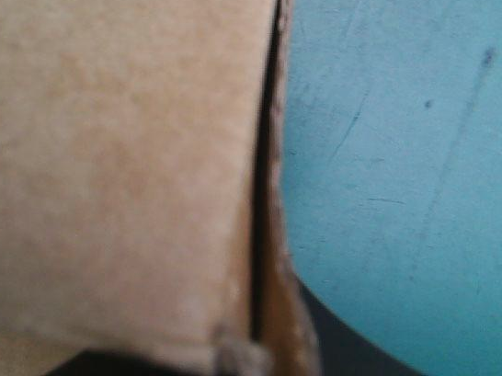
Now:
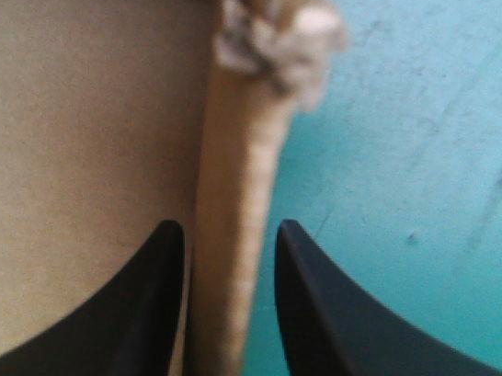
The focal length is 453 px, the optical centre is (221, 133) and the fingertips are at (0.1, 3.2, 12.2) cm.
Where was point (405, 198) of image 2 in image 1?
[420, 75]
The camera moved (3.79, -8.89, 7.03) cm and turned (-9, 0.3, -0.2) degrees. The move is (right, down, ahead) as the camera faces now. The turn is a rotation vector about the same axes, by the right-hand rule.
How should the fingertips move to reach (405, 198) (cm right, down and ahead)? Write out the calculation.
Match in image 1: (420, 75)
Lens distortion: small
With the camera's turn undone = (420, 75) rotated by (9, -0.3, 0.2) degrees = (424, 2)
Parallax in y = 2 - 198 = -196 px
Pixels from centre = 2 - 133 = -131 px
Depth = (focal length * move down - pixels from centre * move ahead) / parallax = (453 * (-8.89) - (-131) * 7.03) / (-196) = (-4027.17 - (-920.93)) / (-196) = -3106.24 / (-196) = 15.8 cm
Right of the camera = (x - centre x) * depth / focal length = (405 - 221) * 15.8 / 453 = 6.4 cm
Down from the camera = (y - centre y) * depth / focal length = (198 - 133) * 15.8 / 453 = 2.3 cm
Offset = (right, down, depth) - fingertips = (6.4, 2.3, 15.8) - (0.1, 3.2, 12.2) = (6.3, -0.9, 3.6) cm
Would closing now pinch that exact spot? no
